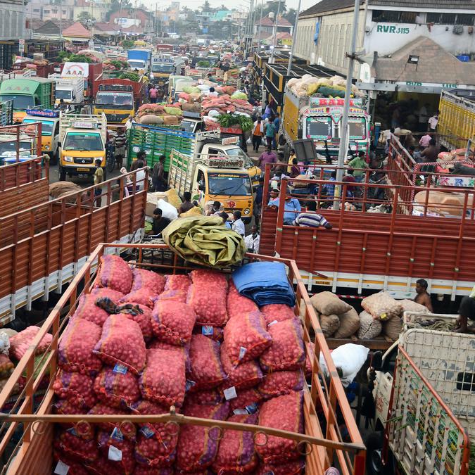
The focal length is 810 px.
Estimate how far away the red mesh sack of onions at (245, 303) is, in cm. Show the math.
Endpoints: (233, 282), (233, 317)
Physical size: about 29.0 cm
Apparent size = 317 - 282 = 35 px
Distance = focal length * physical size / apparent size = 810 * 29.0 / 35 = 671.1 cm
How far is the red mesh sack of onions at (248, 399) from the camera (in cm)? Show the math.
Endpoints: (229, 401), (263, 401)
Physical size: about 25.5 cm
Apparent size = 263 - 229 = 34 px
Distance = focal length * physical size / apparent size = 810 * 25.5 / 34 = 607.5 cm
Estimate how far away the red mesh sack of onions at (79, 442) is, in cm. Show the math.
Endpoints: (56, 444), (97, 444)
Physical size: about 29.2 cm
Apparent size = 97 - 56 = 41 px
Distance = focal length * physical size / apparent size = 810 * 29.2 / 41 = 576.9 cm
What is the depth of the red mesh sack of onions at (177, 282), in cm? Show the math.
Endpoints: (165, 281), (191, 283)
Physical size: about 23.1 cm
Apparent size = sqrt((191 - 165)^2 + (283 - 281)^2) = 26 px
Distance = focal length * physical size / apparent size = 810 * 23.1 / 26 = 719.7 cm
